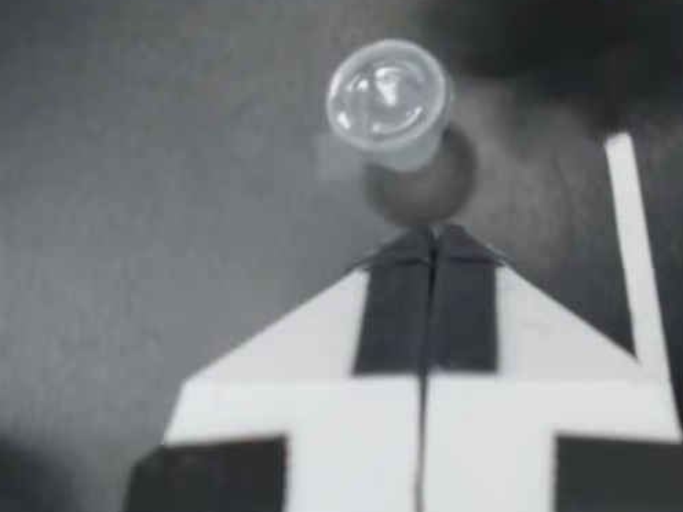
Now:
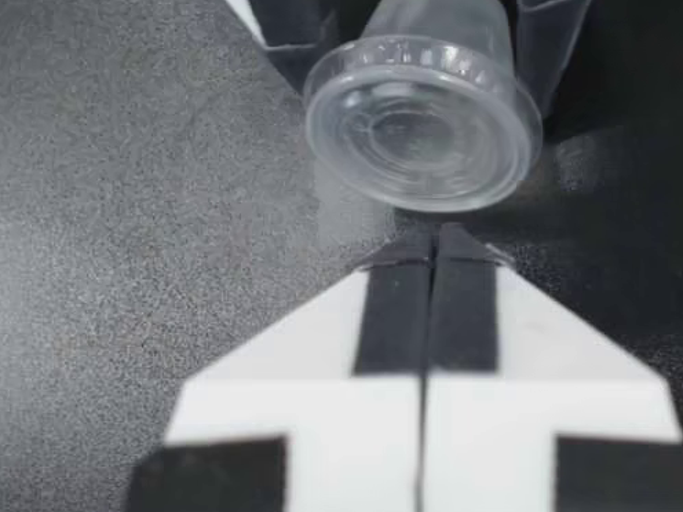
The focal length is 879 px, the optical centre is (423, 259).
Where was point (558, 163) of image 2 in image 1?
[452, 140]
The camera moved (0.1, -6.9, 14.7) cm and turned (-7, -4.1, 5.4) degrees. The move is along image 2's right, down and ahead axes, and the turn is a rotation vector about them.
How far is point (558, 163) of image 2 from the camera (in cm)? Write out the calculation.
In image 1: (452, 140)
Lens distortion: small
Without the rotation = (452, 140) rotated by (7, 4.1, -5.4) degrees = (500, 22)
Disparity in y = 22 − 163 = -141 px
Pixels from centre = 22 − 259 = -237 px
Depth = (focal length × move down − pixels from centre × move ahead) ÷ disparity = (879 × (-6.9) − (-237) × 14.7) ÷ (-141) = (-6065.1 − (-3483.9)) ÷ (-141) = -2581.2 ÷ (-141) = 18.3 cm
